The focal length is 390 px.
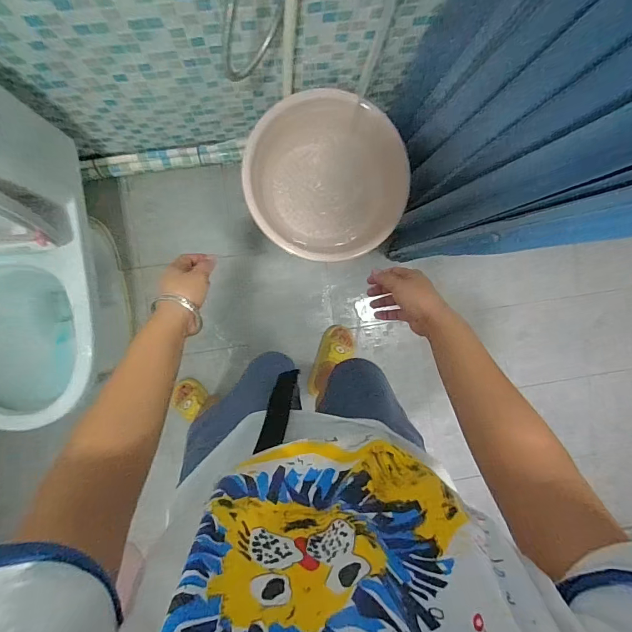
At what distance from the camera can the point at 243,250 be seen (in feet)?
4.26

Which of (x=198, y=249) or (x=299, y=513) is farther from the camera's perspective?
(x=198, y=249)

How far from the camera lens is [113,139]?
107.0 cm

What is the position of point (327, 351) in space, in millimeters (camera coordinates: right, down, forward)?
(37, 116, 1270)

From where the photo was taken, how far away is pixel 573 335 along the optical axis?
1.53m

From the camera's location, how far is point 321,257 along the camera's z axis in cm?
99.0

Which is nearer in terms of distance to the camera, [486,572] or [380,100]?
[486,572]

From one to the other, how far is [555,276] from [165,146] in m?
1.45

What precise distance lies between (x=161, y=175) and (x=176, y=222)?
164 millimetres

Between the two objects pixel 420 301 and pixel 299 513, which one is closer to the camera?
pixel 299 513

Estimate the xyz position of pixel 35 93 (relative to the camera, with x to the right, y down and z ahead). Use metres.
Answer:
(-0.583, -0.462, 0.801)

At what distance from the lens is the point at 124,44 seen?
70.5cm

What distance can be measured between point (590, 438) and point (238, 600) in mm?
1775

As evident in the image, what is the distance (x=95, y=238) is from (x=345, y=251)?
77.1 centimetres

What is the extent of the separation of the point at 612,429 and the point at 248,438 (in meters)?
1.68

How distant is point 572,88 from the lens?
53.6cm

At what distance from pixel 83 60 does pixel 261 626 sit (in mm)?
931

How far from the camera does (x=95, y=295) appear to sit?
0.92 meters

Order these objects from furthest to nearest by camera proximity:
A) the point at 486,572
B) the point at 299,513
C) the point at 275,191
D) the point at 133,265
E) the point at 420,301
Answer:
the point at 133,265, the point at 275,191, the point at 420,301, the point at 299,513, the point at 486,572

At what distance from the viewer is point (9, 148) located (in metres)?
0.67

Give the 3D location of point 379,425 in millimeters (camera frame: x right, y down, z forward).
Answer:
(86, 148, 519)

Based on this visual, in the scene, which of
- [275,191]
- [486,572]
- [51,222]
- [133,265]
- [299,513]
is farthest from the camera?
[133,265]

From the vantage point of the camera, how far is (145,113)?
3.133 feet
